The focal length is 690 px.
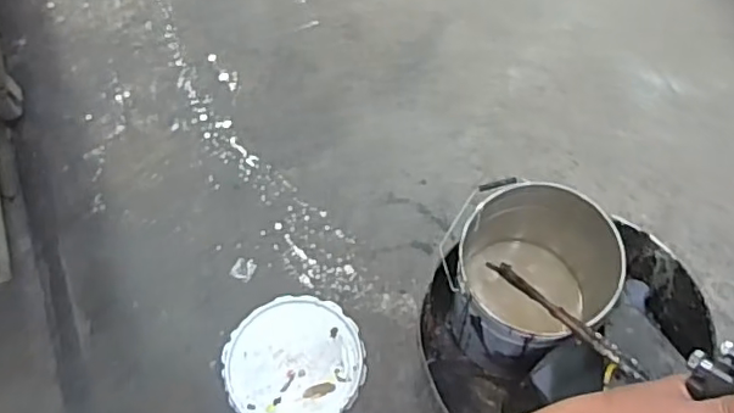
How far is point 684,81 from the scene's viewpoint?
6.056ft

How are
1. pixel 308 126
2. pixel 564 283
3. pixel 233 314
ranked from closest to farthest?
pixel 564 283 < pixel 233 314 < pixel 308 126

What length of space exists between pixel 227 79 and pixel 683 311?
4.083 feet

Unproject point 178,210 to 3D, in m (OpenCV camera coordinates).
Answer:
(-0.450, 0.010, 1.709)

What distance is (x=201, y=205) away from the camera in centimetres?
170.6

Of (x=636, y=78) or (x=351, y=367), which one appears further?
(x=636, y=78)

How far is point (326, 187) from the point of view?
1.710m

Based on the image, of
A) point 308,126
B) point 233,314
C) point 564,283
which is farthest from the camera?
point 308,126

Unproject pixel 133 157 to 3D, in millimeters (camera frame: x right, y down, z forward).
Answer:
(-575, -120, 1771)

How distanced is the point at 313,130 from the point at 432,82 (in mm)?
353

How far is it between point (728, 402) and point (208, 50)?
5.562ft

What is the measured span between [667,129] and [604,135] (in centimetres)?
17.6

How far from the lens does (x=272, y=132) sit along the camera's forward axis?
70.71 inches

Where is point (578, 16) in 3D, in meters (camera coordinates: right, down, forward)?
(0.606, -0.540, 1.949)

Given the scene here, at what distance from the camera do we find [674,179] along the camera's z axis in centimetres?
171.1

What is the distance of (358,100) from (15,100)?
32.73 inches

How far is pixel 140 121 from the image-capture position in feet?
5.955

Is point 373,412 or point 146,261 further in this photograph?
point 146,261

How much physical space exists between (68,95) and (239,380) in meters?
0.887

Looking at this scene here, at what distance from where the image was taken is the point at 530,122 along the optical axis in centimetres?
179.8

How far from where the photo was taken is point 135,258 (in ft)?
5.458

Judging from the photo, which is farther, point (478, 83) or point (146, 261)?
point (478, 83)

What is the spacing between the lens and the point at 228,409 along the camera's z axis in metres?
1.488
